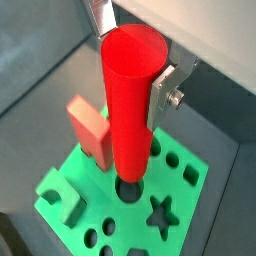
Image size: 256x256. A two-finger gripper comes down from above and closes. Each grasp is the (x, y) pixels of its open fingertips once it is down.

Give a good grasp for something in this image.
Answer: [[37, 197], [92, 194]]

